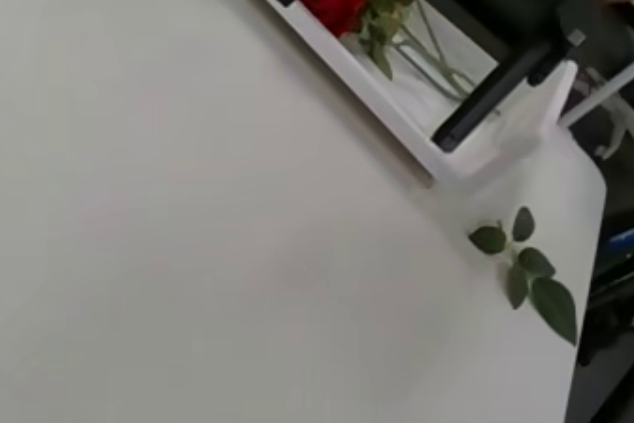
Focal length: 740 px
The broad leaf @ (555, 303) sits toward which compass direction, west or east, if this photo was taken with the camera level and looking south?

west

If this photo were printed on clear film and viewed from the front, would the broad leaf be on the left or right of the red rose @ (338, 0)?

right

